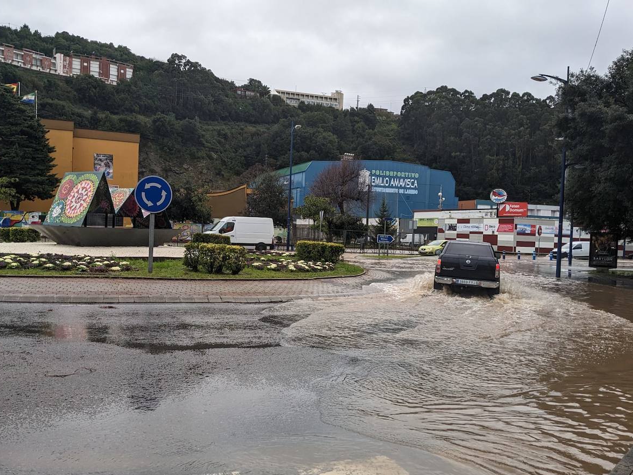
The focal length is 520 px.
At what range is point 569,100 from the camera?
23641mm

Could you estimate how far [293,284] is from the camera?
49.7 feet

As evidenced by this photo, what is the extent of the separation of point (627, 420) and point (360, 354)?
122 inches

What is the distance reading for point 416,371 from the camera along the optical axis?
6.36 m

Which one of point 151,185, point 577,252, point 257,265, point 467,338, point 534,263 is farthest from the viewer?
point 577,252

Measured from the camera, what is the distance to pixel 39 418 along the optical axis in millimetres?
4151

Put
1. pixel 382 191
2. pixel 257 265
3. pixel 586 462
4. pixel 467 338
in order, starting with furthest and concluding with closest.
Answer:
1. pixel 382 191
2. pixel 257 265
3. pixel 467 338
4. pixel 586 462

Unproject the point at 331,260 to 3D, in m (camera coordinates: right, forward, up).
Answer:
(0.60, 21.01, -0.92)

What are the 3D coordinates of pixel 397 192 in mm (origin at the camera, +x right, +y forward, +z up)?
(11548, 75533, 6354)

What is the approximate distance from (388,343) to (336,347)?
35.3 inches

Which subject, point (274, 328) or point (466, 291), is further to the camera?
point (466, 291)

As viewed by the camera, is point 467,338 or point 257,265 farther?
point 257,265

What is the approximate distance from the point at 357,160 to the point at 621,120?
47.0m

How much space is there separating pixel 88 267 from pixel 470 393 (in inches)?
473

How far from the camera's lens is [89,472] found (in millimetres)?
3294

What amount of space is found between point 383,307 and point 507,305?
3501 mm

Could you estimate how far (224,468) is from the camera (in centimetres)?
345

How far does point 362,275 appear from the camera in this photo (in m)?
19.6

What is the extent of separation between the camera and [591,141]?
21.5 meters

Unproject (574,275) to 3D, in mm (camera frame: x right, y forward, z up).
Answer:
(13203, 27355, -1930)

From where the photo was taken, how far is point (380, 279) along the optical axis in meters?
18.6

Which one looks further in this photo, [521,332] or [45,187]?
[45,187]

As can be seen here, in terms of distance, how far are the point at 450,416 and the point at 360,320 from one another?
513cm
